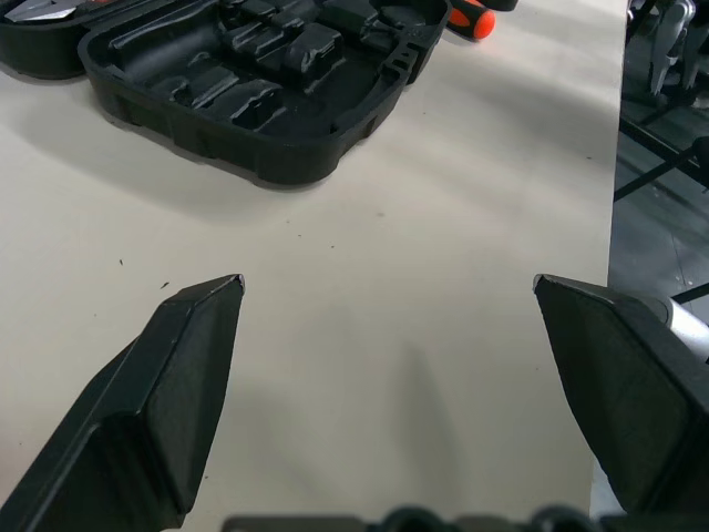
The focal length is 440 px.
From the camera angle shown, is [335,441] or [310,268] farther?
[310,268]

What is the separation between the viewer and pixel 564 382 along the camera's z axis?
0.09m

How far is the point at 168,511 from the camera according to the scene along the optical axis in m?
0.07

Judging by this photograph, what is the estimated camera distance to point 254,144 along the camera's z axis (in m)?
0.18

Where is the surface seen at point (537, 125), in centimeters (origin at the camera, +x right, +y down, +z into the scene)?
(12.2, -9.2, 28.2)

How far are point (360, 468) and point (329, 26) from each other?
0.851 ft

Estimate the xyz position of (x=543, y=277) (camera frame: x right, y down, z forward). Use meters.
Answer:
(0.044, 0.002, 0.101)

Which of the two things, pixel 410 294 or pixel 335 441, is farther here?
pixel 410 294

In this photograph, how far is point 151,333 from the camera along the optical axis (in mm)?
70

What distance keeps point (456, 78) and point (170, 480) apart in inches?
11.98

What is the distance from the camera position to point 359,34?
26.9cm

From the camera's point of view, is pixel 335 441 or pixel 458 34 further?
pixel 458 34

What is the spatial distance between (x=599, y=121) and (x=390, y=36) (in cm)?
15.9

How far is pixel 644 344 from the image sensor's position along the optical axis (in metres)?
0.07

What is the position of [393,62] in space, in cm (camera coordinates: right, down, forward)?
(2.4, -11.6, 24.5)

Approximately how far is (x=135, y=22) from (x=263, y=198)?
0.12 m

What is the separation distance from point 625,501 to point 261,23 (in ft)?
0.89

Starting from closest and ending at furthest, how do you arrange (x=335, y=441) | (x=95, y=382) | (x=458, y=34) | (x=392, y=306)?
1. (x=95, y=382)
2. (x=335, y=441)
3. (x=392, y=306)
4. (x=458, y=34)

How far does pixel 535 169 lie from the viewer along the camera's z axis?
0.25 metres

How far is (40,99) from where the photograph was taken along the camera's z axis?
202mm

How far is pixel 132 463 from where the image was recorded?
61 millimetres

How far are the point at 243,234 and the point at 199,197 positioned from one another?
27 mm

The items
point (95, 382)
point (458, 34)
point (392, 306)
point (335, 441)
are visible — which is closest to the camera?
point (95, 382)
